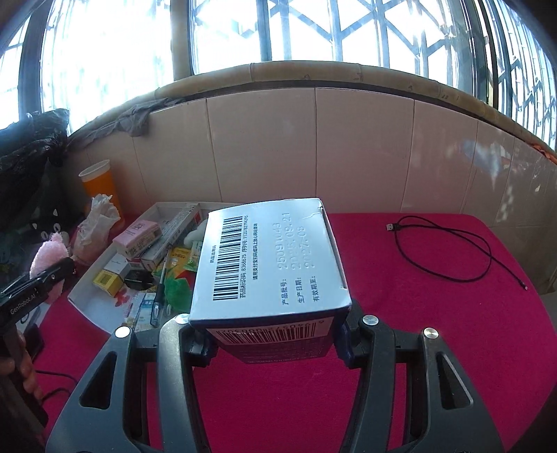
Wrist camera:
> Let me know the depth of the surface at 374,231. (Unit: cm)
37.1 centimeters
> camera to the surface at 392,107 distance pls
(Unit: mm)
309 millimeters
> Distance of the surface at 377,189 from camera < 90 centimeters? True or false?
true
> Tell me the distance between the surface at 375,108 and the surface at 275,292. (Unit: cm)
38.8 centimeters
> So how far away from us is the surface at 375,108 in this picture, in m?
0.316 meters
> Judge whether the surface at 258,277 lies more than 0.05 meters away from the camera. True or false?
true
